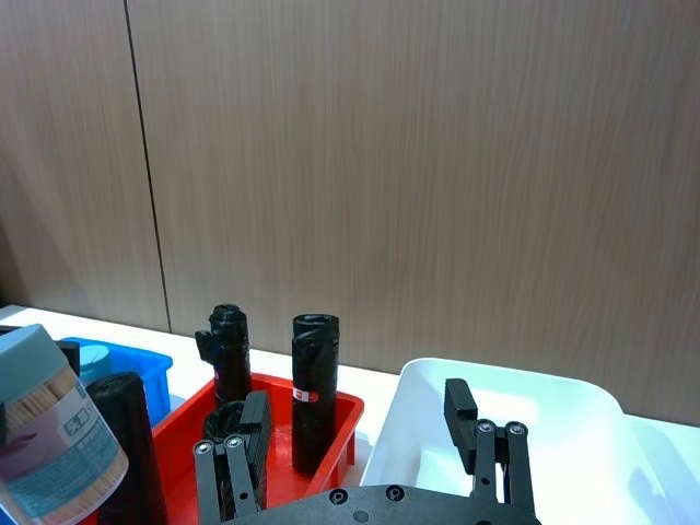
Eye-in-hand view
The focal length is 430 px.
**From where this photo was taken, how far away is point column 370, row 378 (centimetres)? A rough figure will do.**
62 centimetres.

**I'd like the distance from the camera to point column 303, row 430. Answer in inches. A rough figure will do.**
17 inches.

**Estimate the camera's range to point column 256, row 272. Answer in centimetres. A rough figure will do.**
66 centimetres.

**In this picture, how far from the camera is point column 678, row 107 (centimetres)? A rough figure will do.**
43 centimetres.

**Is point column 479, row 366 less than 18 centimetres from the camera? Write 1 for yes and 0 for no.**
0

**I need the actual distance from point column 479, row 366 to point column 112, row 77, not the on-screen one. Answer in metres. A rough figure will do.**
0.65 metres.

